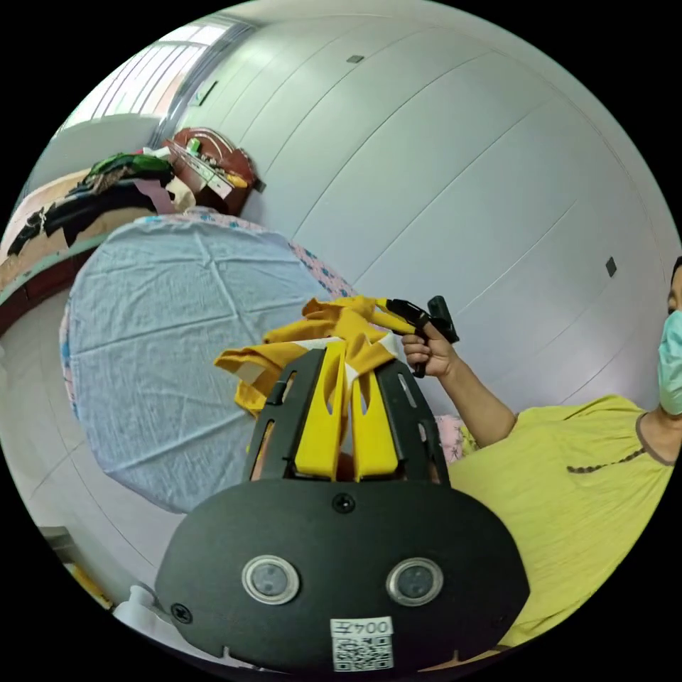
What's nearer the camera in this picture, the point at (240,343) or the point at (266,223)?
The point at (240,343)
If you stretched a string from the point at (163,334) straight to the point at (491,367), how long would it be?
About 69.5 inches
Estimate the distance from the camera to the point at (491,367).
About 47.7 inches
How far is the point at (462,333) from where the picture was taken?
About 48.0 inches
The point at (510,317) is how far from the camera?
About 40.9 inches
